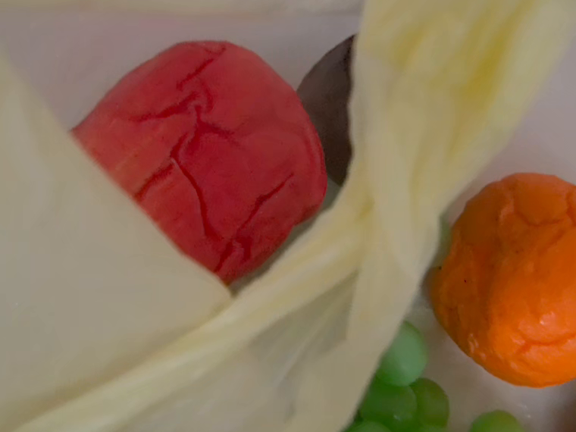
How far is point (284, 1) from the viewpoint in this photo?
216mm

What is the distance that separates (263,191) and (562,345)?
0.103m

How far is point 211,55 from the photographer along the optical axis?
0.138 meters

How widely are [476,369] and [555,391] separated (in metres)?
0.041

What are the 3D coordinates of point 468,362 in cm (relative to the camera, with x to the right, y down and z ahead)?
(7.2, 5.5, 19.9)

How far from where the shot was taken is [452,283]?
180 millimetres

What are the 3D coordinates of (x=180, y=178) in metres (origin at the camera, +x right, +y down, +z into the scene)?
(-0.026, -0.009, 0.128)

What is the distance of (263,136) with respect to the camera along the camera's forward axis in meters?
0.137

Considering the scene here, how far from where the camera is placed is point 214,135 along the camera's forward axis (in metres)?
0.131

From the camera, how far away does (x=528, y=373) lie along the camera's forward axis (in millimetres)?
161

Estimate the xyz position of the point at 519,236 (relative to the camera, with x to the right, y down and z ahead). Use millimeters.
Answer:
(75, 6, 163)

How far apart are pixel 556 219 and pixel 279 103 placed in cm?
9.4

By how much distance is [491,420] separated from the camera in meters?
0.167

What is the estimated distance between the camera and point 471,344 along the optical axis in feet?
0.556

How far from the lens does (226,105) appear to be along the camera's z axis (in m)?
0.133
